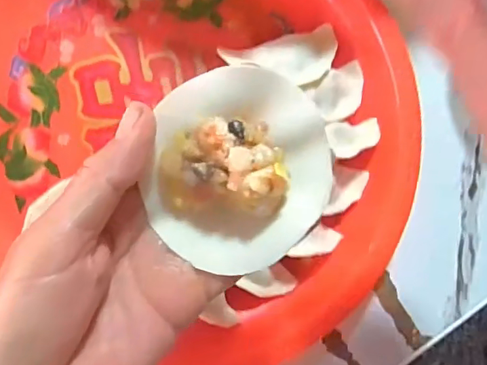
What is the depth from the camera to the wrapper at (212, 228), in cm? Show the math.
Opposite edges: (236, 66), (236, 277)
True size across the view ≈ 8.0 cm
Apparent size = 277 − 66 = 211 px
Focal length ≈ 500 px
Distance from the camera = focal length × true size / apparent size = 500 × 8.0 / 211 = 19.0 cm
